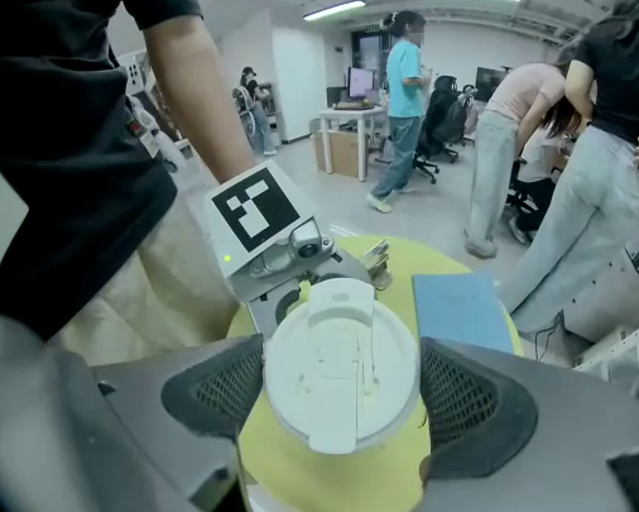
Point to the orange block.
Orange block not found.

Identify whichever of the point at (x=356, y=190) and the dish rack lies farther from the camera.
No dish rack in view.

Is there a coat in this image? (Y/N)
N.

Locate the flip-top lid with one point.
(x=339, y=365)

